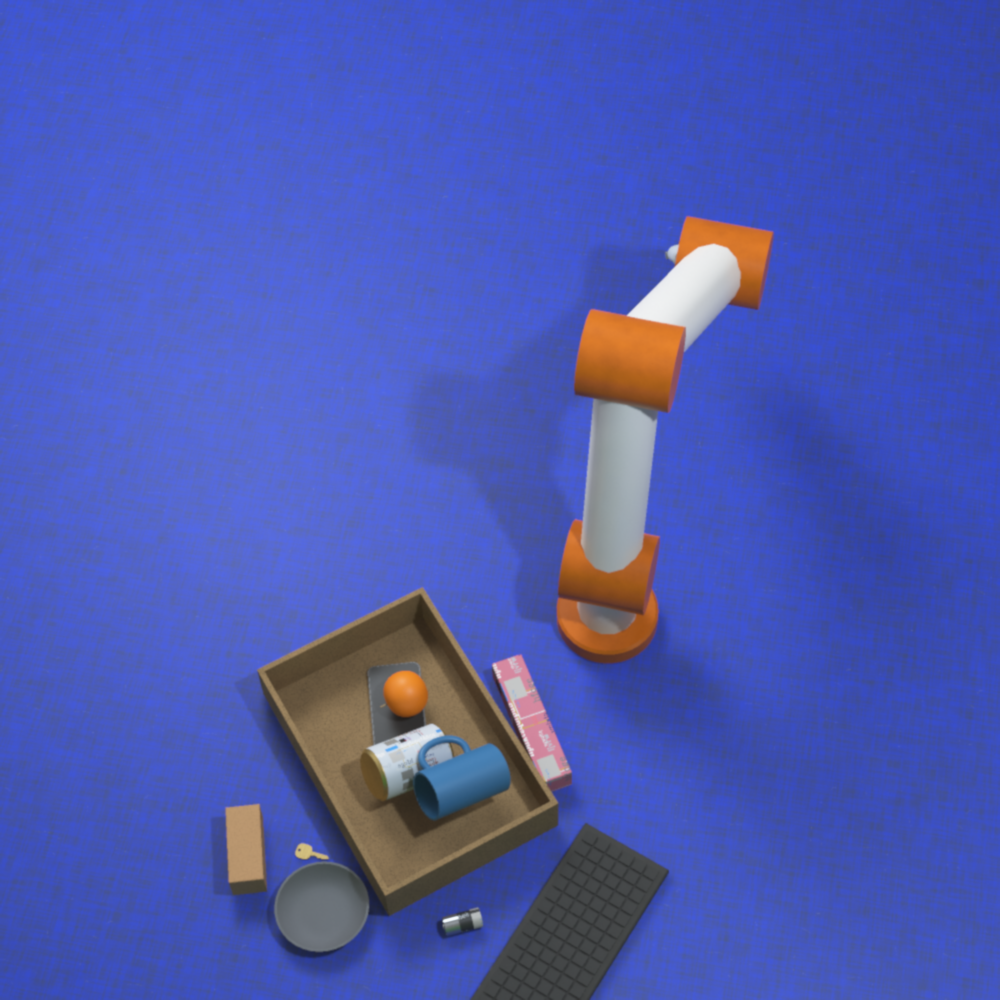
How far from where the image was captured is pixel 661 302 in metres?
2.77

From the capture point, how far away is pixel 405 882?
112.00 inches

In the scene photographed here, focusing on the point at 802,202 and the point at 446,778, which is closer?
the point at 446,778

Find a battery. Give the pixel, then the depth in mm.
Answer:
[462,921], 2867 mm

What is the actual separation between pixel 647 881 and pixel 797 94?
142.4cm

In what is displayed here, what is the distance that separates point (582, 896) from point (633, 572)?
436mm

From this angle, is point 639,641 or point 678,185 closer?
point 639,641

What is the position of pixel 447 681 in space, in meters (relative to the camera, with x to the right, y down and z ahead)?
(-0.074, 0.256, 3.077)

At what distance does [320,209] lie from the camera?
3530 mm

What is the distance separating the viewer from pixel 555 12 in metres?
3.75

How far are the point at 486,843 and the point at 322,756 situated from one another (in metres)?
0.29

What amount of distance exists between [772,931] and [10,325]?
4.948 ft

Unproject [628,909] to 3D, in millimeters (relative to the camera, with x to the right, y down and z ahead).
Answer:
(169, 540, 2880)

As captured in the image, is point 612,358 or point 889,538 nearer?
point 612,358

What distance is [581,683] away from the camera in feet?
10.08

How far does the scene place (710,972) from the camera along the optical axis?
285.0 centimetres

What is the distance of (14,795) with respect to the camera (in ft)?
9.85

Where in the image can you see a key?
(308, 853)

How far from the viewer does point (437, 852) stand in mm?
2942
